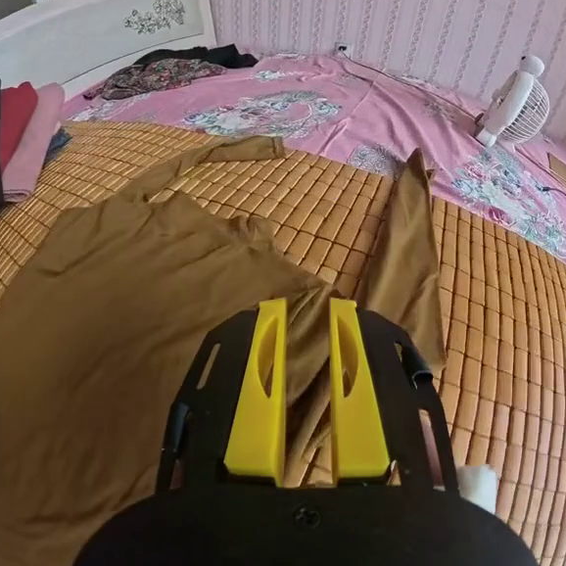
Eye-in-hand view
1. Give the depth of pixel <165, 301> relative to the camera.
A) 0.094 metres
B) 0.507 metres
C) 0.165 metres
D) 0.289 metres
D) 0.289 metres
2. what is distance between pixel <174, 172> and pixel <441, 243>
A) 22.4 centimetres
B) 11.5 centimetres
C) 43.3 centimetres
C) 43.3 centimetres
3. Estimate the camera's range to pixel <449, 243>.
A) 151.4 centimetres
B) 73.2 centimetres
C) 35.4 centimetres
C) 35.4 centimetres
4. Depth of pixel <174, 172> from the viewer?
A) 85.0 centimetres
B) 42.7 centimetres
B) 42.7 centimetres
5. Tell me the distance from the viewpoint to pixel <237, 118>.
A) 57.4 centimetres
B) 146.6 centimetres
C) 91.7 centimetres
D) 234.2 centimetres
A) 57.4 centimetres
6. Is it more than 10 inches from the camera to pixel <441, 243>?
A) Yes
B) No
A) Yes
